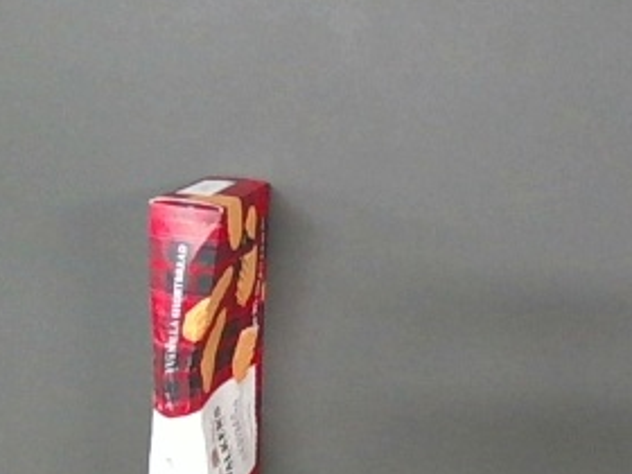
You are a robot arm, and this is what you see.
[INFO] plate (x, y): Not found.
[INFO] red biscuit box pixel: (211, 362)
[INFO] distance from camera to pixel (165, 208): 48 cm.
[INFO] range to pixel (278, 242): 55 cm.
